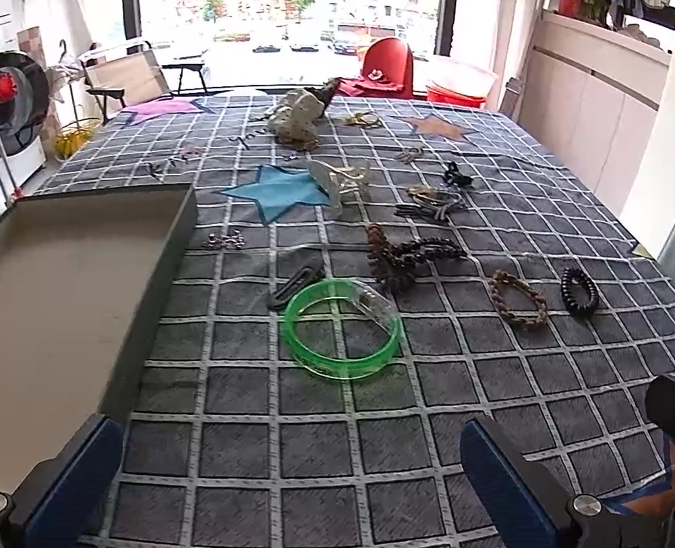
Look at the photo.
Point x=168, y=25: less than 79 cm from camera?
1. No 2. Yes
1
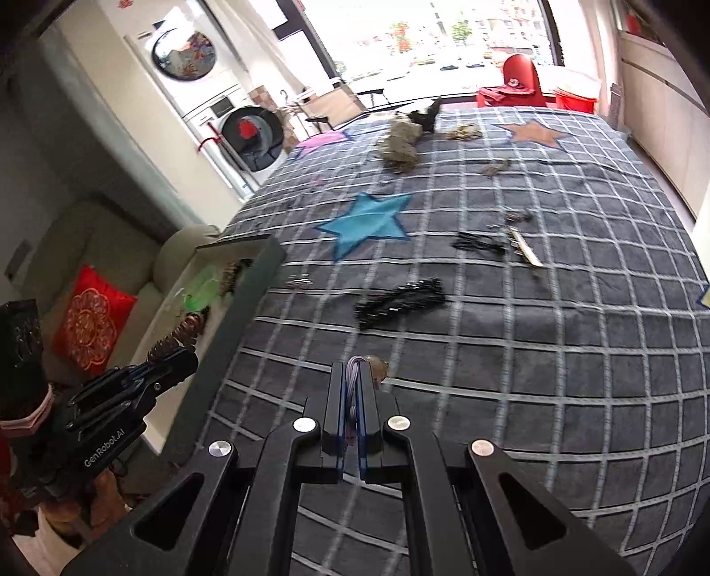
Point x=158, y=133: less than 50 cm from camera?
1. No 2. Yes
1
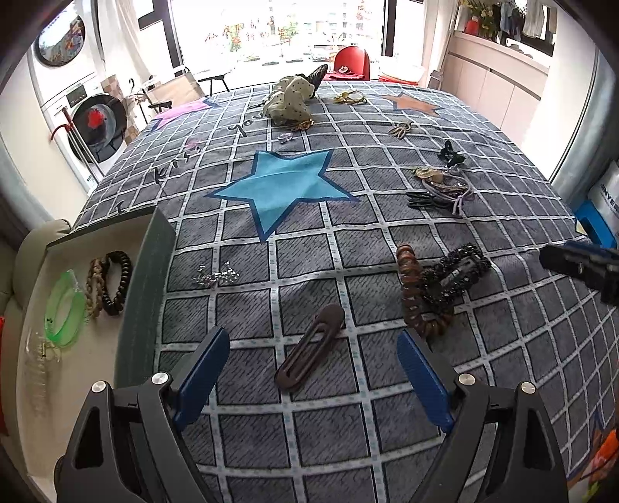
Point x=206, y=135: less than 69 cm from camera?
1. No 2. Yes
2
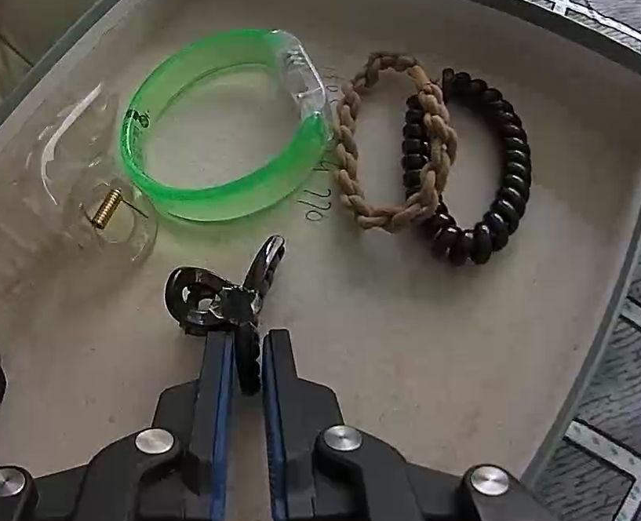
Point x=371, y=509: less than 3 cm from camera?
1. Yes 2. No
2
